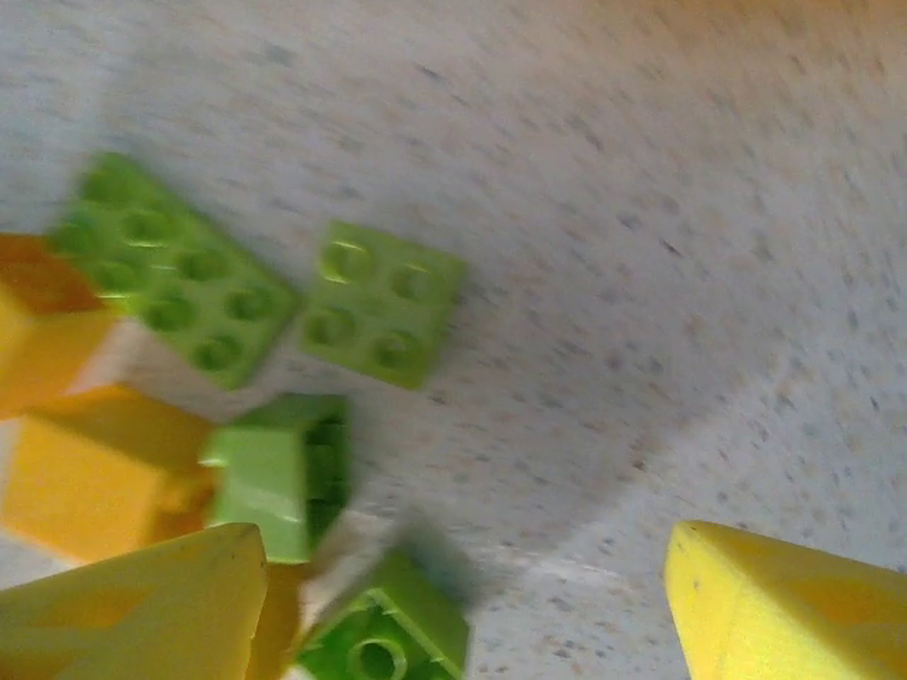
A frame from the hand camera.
(1) Which is nearer to the fingertips of the gripper, the orange bricks at pixel 85,469 or the square green brick at pixel 381,302? Reply in plain English.
Solution: When the orange bricks at pixel 85,469 and the square green brick at pixel 381,302 are compared by distance to the fingertips, the closer is the square green brick.
(2) Looking down the gripper's axis, how far ahead of the tips is the long green brick at pixel 179,292? Reply in plain English.
Solution: Depth-wise, along the approach, the long green brick at pixel 179,292 lies in front of the fingers by 6.3 centimeters.
(3) To line the hand up with the long green brick at pixel 179,292, how far left or right, and how far up or down? Reply in plain English.
Solution: In the wrist camera view, aligning the jaws with the long green brick at pixel 179,292 takes a move of 7.2 centimeters to the left and 2.2 centimeters up.
